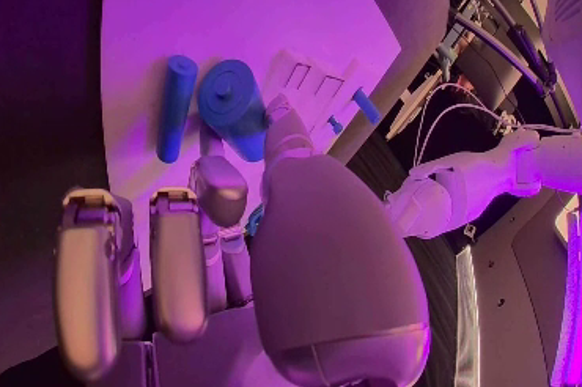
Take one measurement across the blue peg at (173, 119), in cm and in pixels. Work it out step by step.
Actual span ≈ 5.0 cm
Edges: (166, 162), (184, 57)
Apparent span = √((184 − 166)² + (162 − 57)²) = 107 px
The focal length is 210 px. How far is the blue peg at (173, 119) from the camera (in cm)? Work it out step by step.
Depth = focal length × actual span ÷ apparent span = 210 × 5.0 ÷ 107 = 9.8 cm
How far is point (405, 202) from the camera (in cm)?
32.6
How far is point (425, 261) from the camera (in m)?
1.564
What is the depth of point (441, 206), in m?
0.295
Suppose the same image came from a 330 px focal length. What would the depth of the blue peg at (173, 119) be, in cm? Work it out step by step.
Depth = focal length × actual span ÷ apparent span = 330 × 5.0 ÷ 107 = 15.4 cm
